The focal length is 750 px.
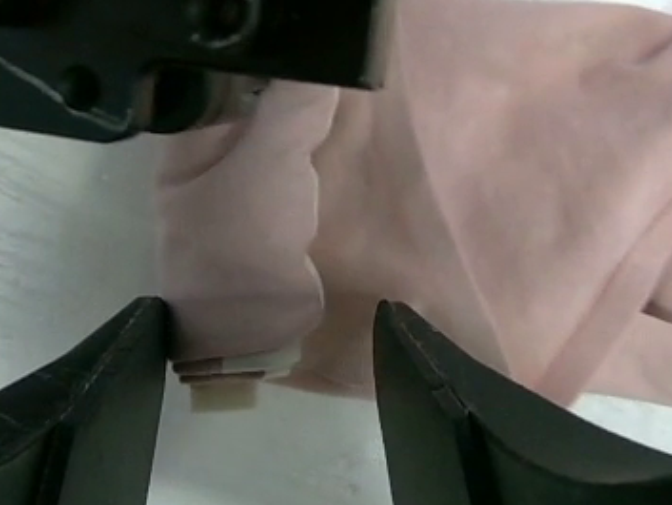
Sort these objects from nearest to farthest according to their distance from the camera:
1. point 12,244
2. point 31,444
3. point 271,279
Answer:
point 31,444, point 271,279, point 12,244

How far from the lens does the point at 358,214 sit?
0.524 ft

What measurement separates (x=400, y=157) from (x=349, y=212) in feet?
0.052

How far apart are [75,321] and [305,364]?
5.2 cm

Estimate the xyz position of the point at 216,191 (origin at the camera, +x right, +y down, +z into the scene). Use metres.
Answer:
(-0.022, -0.011, 0.137)

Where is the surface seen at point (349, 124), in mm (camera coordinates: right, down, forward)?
(3, -26, 155)

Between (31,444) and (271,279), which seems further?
(271,279)

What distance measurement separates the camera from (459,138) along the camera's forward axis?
16.7cm

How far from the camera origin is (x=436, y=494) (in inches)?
3.58

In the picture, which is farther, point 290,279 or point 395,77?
point 395,77

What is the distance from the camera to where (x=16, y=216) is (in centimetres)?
15.6

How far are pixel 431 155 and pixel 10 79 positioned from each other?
0.116m

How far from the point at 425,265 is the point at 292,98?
0.158 ft

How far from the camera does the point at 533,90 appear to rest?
0.567 feet

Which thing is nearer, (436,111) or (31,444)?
(31,444)

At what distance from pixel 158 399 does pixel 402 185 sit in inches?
2.61

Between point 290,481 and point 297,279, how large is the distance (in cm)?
6.9

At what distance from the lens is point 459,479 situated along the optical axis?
80mm

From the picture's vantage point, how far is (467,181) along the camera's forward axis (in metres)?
0.168

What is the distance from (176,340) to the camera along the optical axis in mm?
146

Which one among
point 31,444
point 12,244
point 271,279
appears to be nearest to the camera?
point 31,444

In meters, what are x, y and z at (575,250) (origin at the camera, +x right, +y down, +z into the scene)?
(0.053, -0.001, 0.173)

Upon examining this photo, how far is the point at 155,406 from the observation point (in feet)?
0.459
